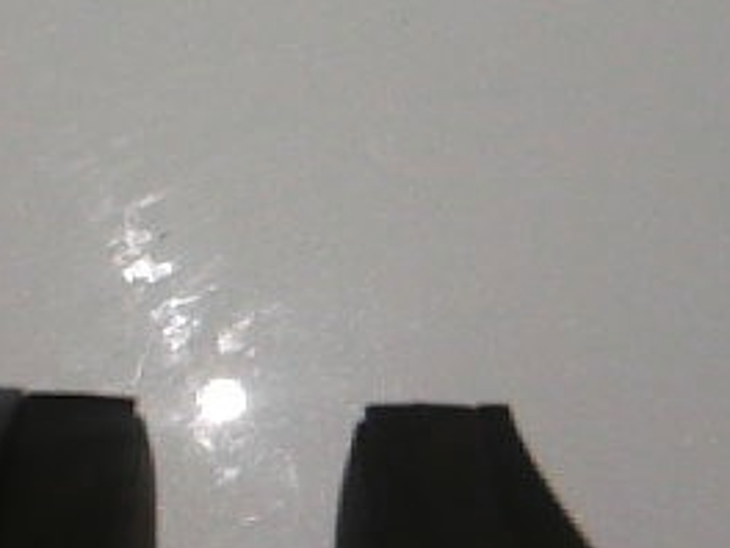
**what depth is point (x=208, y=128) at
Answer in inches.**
16.9 inches.

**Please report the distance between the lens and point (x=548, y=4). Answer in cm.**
45.4 centimetres.

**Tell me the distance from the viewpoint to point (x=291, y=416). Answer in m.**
0.371 metres.

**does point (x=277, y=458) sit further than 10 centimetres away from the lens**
Yes.

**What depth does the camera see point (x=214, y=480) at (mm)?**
361 millimetres.

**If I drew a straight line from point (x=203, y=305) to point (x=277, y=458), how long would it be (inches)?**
2.1 inches.

